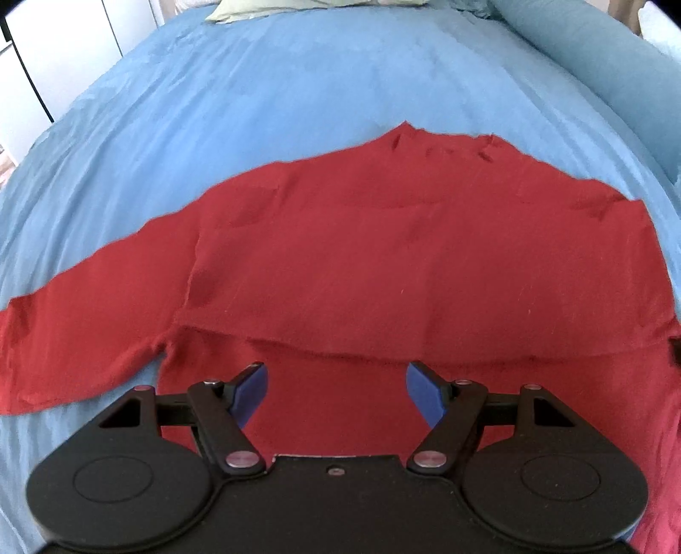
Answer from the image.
Question: I need to know which is nearer the camera, the spot at column 535, row 231 or the spot at column 121, row 409.
Answer: spot at column 121, row 409

Question: is the camera less than 76 centimetres away from the spot at column 290, row 96
Answer: yes

Question: How far is the spot at column 366, row 330 from the spot at column 531, row 148? I need it in cm.
Answer: 28.6

Question: What's the camera depth reading for the spot at column 366, row 330? I need it in cm.
Answer: 18.6

Question: Estimate the distance from the camera to the spot at column 531, row 148. I need it in cm.
Answer: 27.6

Question: At what distance from the camera does the spot at column 433, row 270 appear? I need it in cm.
Answer: 20.2

Question: distance between the spot at column 121, row 409 and the spot at column 603, row 387? I need it in cm.
Answer: 26.5

